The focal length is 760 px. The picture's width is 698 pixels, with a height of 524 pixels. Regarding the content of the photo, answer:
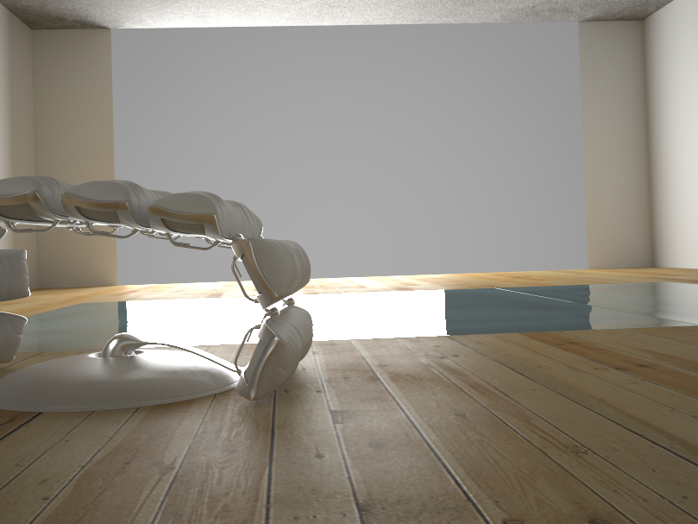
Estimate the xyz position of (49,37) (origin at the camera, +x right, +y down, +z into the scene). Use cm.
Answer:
(-284, -213, 713)

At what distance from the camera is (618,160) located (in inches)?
298

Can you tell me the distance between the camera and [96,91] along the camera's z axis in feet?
23.5

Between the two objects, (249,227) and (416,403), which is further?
(249,227)

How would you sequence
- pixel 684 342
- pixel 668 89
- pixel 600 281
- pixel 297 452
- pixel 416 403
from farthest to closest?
pixel 668 89 > pixel 600 281 > pixel 684 342 > pixel 416 403 > pixel 297 452

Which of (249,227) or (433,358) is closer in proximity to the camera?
(249,227)

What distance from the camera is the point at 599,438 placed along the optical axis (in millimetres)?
1081

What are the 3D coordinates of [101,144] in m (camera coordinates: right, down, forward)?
(-2.35, -1.11, 7.18)

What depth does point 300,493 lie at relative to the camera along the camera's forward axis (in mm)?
875

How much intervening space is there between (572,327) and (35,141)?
6093 mm

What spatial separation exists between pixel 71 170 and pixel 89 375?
6.18 meters

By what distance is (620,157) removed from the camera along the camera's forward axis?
7.57 m

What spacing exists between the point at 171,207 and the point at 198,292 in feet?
13.8

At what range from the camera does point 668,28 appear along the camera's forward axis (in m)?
7.08

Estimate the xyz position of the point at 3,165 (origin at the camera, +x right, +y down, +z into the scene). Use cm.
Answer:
(-290, -81, 636)

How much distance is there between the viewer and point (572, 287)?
15.0 ft

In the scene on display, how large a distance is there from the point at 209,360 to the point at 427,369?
481 mm

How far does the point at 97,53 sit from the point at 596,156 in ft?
16.2

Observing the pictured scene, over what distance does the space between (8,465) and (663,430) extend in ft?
2.98

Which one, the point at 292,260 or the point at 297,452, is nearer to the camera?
the point at 297,452

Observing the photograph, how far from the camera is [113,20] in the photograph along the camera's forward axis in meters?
6.92

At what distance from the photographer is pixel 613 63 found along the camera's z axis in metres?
7.55

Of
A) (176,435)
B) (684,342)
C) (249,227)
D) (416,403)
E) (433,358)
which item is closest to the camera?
(176,435)
